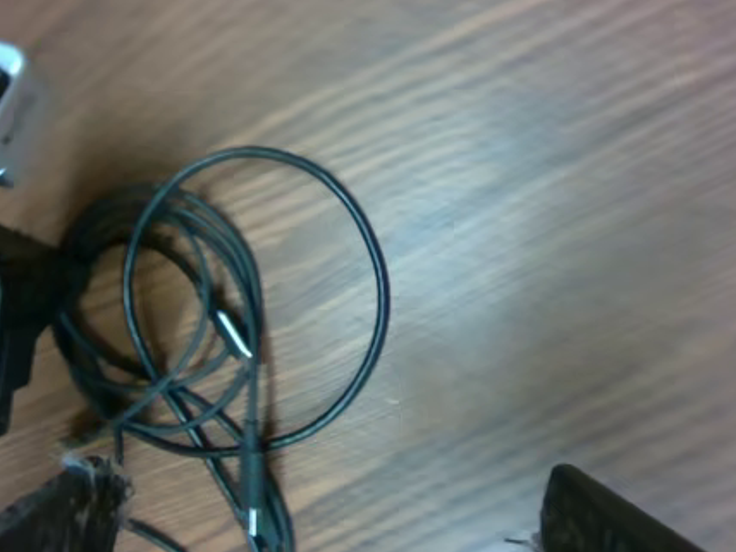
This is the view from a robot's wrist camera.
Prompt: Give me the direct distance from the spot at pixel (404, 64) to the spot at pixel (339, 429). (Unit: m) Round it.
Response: 0.16 m

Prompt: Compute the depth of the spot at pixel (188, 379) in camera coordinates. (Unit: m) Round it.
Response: 0.26 m

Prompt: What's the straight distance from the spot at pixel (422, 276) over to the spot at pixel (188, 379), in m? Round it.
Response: 0.12 m

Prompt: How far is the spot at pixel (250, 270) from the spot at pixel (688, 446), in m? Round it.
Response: 0.20 m

